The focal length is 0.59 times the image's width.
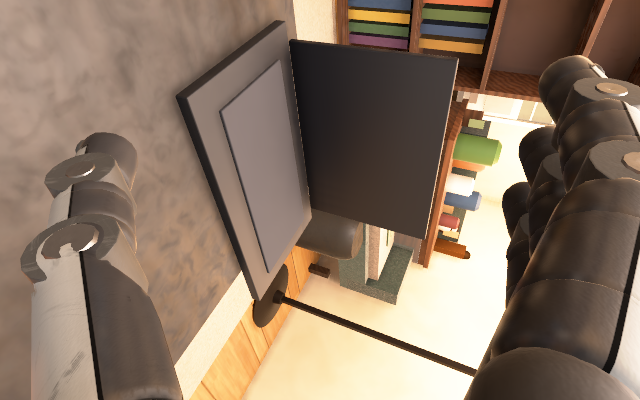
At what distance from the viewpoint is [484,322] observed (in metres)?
2.914

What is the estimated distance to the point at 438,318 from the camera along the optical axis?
9.728 feet

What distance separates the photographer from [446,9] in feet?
7.397

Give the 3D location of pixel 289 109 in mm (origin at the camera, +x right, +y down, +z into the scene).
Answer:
(-51, -152, 639)

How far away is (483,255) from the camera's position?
334.7 cm

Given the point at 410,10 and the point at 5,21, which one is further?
the point at 410,10

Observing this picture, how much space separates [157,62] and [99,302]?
37.8cm

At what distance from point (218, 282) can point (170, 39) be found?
362mm

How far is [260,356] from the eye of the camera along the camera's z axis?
278.0 cm

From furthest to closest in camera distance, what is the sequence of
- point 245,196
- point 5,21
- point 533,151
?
point 245,196 > point 5,21 > point 533,151

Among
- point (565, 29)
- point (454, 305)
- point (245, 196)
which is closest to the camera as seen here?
point (245, 196)

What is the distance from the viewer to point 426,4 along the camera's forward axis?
2337mm

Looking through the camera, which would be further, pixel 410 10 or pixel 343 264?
pixel 343 264

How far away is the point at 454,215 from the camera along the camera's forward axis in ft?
10.488

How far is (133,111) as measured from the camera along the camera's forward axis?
1.252 ft

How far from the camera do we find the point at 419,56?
514 millimetres

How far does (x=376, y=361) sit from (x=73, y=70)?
283.1cm

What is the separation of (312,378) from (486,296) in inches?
59.74

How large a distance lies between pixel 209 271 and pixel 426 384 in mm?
2529

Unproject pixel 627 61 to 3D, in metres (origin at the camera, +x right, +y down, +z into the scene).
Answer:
(1.763, -0.794, 2.188)

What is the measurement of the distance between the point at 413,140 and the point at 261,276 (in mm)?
360

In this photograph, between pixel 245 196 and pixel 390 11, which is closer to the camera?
pixel 245 196

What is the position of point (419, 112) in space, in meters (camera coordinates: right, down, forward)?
(0.149, -0.131, 0.570)
